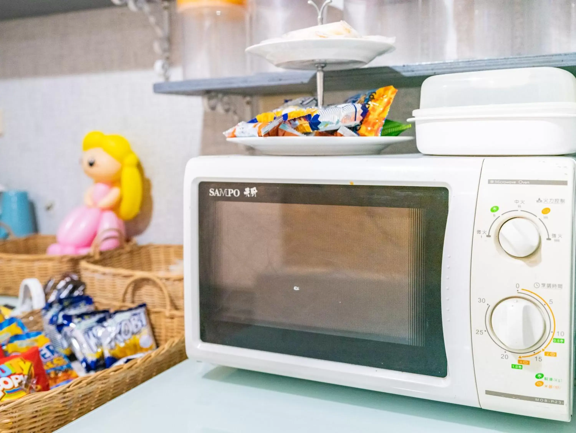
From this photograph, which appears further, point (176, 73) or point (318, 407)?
point (176, 73)

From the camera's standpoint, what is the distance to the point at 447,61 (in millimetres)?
812

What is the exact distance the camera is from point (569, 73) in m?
0.73

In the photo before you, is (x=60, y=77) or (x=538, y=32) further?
(x=60, y=77)

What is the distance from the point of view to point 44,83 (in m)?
1.60

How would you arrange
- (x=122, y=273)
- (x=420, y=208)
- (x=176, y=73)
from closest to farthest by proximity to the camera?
(x=420, y=208)
(x=122, y=273)
(x=176, y=73)

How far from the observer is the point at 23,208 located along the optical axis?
1615 millimetres

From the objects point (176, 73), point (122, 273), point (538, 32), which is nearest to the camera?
point (538, 32)

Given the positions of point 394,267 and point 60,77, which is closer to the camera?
point 394,267

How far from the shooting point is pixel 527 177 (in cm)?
65

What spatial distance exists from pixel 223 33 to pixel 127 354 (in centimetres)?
64

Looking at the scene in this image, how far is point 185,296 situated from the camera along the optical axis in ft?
2.88

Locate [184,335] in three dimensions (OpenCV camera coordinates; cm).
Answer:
(-19, 22, 102)

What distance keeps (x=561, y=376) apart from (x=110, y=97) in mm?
1275

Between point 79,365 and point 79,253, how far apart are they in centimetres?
41

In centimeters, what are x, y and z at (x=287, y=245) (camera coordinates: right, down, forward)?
(0, 4, 81)

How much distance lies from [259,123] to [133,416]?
46 centimetres

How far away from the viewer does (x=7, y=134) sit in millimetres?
1699

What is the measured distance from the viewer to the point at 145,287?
1117 millimetres

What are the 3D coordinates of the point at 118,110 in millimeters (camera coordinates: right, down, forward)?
(-457, -286, 1488)

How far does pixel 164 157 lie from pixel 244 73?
447 millimetres

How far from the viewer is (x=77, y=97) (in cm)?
155

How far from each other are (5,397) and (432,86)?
2.49 feet
